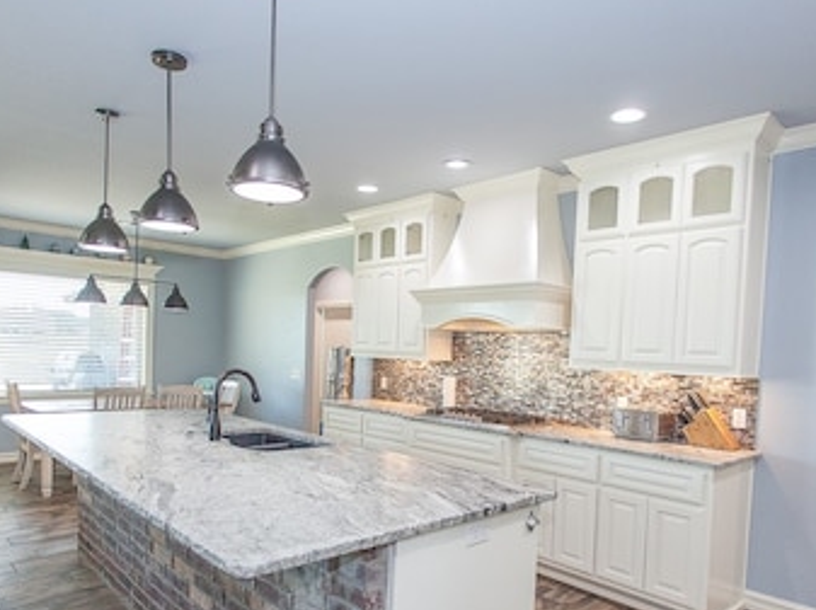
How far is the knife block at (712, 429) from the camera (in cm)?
340.4
